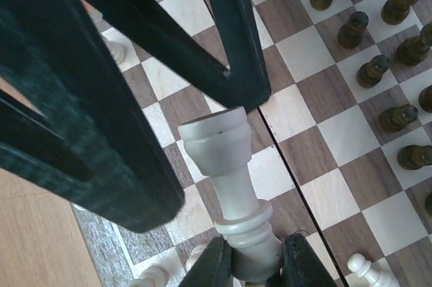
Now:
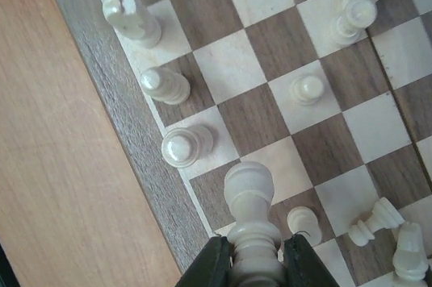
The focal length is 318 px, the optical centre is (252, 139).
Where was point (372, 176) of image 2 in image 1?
hidden
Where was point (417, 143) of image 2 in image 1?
[301, 186]
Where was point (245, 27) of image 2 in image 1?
[158, 100]
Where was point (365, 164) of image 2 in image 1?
hidden
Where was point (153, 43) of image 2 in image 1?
hidden
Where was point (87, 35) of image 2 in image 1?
hidden
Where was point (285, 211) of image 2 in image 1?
[192, 248]
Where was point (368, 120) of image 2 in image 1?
[257, 169]
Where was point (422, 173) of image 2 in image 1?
[307, 213]
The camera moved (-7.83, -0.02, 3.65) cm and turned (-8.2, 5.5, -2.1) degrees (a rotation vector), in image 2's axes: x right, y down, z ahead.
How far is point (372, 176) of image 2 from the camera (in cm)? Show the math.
Match in image 1: hidden, so can't triangulate
Depth by eye ≈ 17.0 cm
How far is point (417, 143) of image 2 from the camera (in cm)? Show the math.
Match in image 1: (301, 186)
Lens distortion: small
With the camera's turn undone = (301, 186) rotated by (8.2, -5.5, 2.1) degrees = (269, 141)
Shift in x = 269 - 417 = -148 px
Pixels from centre = 269 - 252 = 17 px
Depth = (focal length × move right - pixels from centre × move ahead) / shift = (318 × (-7.83) - 17 × 3.65) / (-148) = (-2489.94 - 62.05) / (-148) = -2551.99 / (-148) = 17.2 cm
